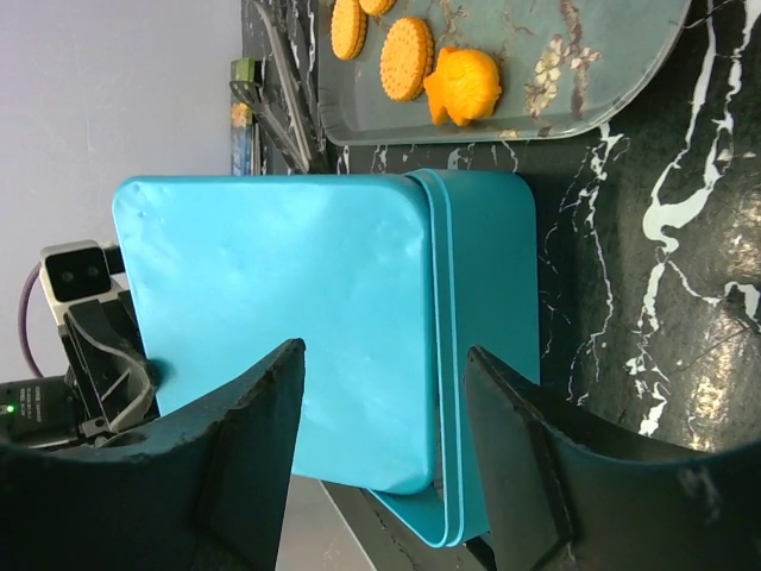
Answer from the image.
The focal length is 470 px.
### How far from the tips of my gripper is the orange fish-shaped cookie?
About 14.8 cm straight-line.

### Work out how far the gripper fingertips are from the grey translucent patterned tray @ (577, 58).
Estimated at 14.8 cm.

